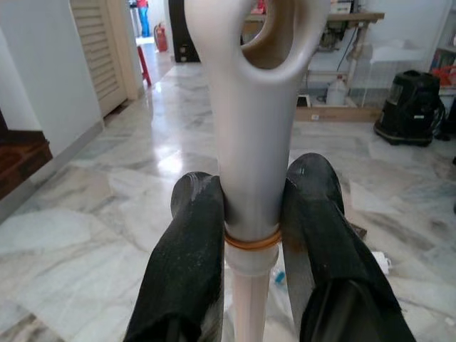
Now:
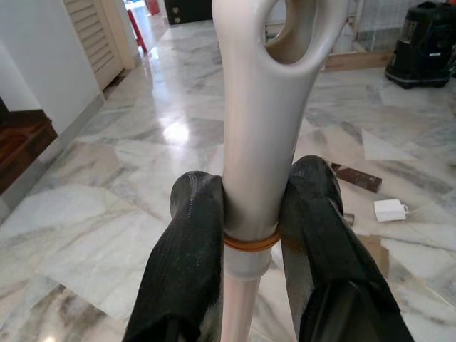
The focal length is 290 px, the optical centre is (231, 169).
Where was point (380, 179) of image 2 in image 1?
[365, 231]
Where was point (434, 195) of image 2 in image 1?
[416, 251]
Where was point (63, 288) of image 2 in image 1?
[34, 318]
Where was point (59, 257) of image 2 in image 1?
[35, 284]
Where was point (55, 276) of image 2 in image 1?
[27, 304]
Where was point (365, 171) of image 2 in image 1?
[351, 221]
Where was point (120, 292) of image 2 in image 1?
[94, 327]
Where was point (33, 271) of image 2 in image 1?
[4, 297]
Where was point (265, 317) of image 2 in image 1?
out of view
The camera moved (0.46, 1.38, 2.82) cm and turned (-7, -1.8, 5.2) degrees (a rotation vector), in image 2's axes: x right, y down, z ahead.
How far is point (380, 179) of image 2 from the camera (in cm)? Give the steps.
Match in image 1: (365, 231)
Lens distortion: small
Corrected for the turn = (365, 231) rotated by (7, 1.8, -5.2) degrees = (377, 183)
Parallax in y = 183 - 179 = 4 px, too small to triangulate
Estimated depth ≈ 109.6 cm
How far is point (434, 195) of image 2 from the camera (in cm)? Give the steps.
Match in image 1: (416, 251)
Lens distortion: small
Corrected for the turn = (416, 251) rotated by (7, 1.8, -5.2) degrees = (430, 198)
Parallax in x = 430 - 434 = -4 px, too small to triangulate
Estimated depth ≈ 106.3 cm
